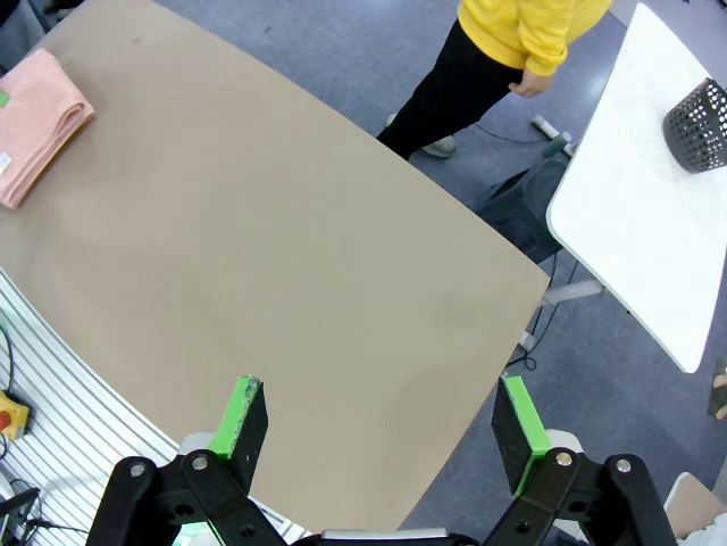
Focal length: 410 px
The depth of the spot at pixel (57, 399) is 64 cm.
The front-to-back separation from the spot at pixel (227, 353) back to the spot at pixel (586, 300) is 113 cm.
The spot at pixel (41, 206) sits 57 cm from the camera.
